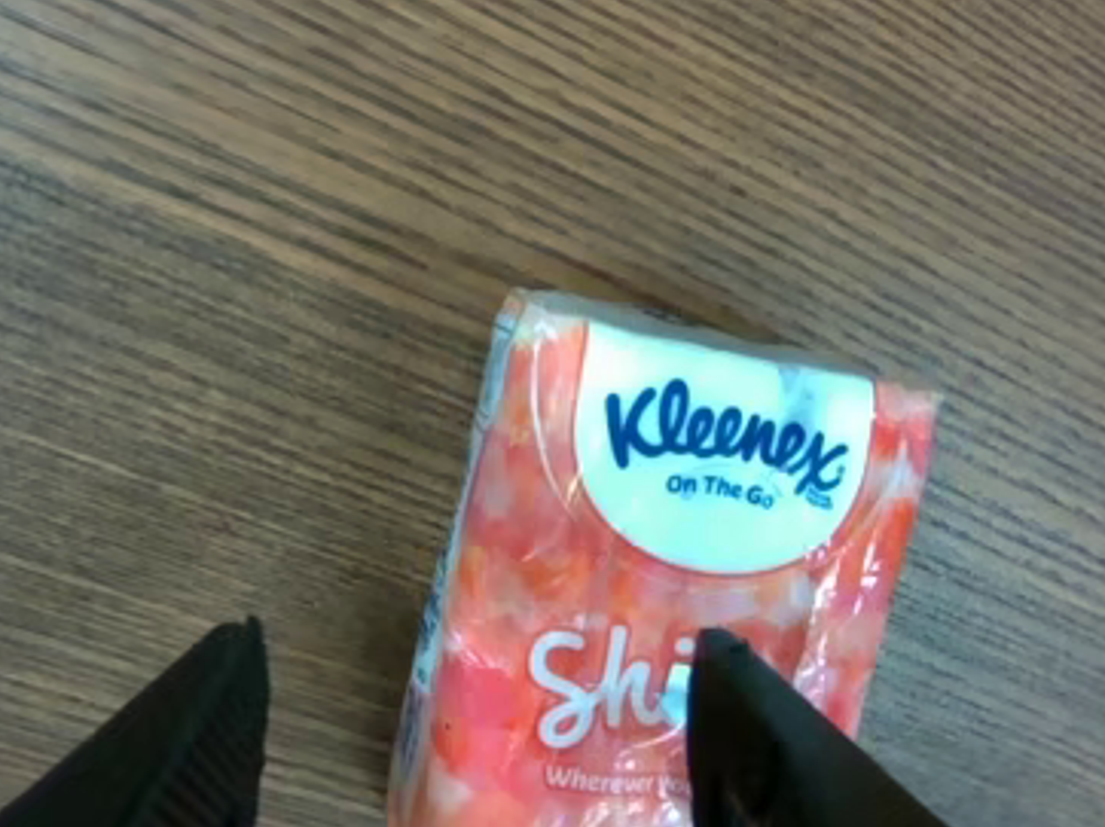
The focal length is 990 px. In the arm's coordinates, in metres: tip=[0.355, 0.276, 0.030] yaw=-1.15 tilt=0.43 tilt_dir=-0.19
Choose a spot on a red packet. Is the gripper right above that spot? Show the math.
Red packet: pixel (700, 468)
Spot straight below the gripper: (441, 617)
Offset right in the image: about 0.028 m
Offset up in the image: about 0.017 m
Image right, in the arm's axes = (cos(yaw), sin(yaw)) = (cos(-1.15), sin(-1.15)) = (0.408, -0.913)
Image up, in the arm's axes = (-sin(yaw), cos(yaw)) = (0.913, 0.408)
Move = offset right * image right + offset up * image up = 0.028 * (0.408, -0.913) + 0.017 * (0.913, 0.408) = (0.027, -0.019) m
New position = tip + move = (0.355, 0.276) + (0.027, -0.019) = (0.382, 0.257) m
Length of the move = sqrt(0.027^2 + (-0.019)^2) = 0.033 m
Lined up (within 0.02 m)? 0.033 >= 0.02, so no
